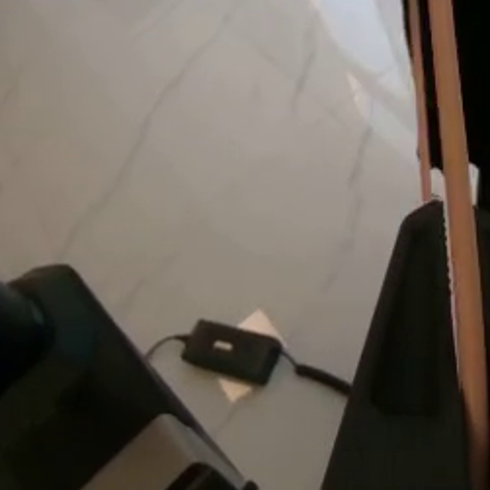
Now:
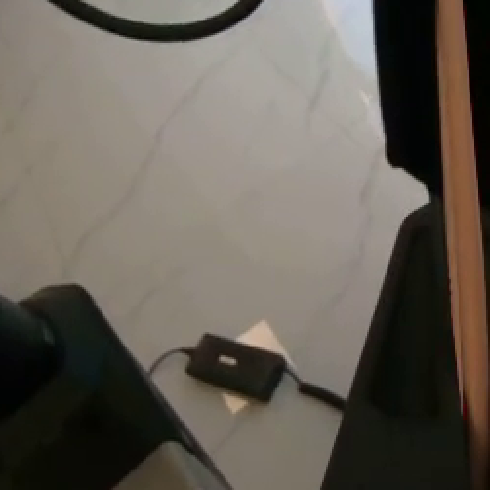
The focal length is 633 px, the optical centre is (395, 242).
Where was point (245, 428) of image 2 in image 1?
[242, 413]
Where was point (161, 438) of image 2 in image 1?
[155, 411]
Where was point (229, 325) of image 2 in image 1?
[224, 312]
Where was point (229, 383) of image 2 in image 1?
[225, 368]
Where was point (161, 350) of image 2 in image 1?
[156, 337]
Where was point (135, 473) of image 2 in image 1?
[130, 447]
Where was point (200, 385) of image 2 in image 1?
[196, 371]
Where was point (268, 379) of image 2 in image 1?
[264, 362]
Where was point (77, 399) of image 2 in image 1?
[69, 377]
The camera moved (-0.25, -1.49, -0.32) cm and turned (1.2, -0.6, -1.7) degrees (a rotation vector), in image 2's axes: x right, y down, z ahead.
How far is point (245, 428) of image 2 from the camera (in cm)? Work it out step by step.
Match in image 1: (242, 413)
Lens distortion: small
With the camera's turn undone = (242, 413) rotated by (-1.2, 0.6, 1.7) degrees = (243, 422)
Disparity in y = 422 − 428 = -6 px, too small to triangulate
Depth ≈ 114.7 cm
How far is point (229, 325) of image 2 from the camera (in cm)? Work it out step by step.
Match in image 1: (224, 312)
Lens distortion: small
With the camera's turn undone = (224, 312) rotated by (-1.2, 0.6, 1.7) degrees = (228, 320)
Disparity in y = 320 − 325 = -5 px, too small to triangulate
Depth ≈ 126.6 cm
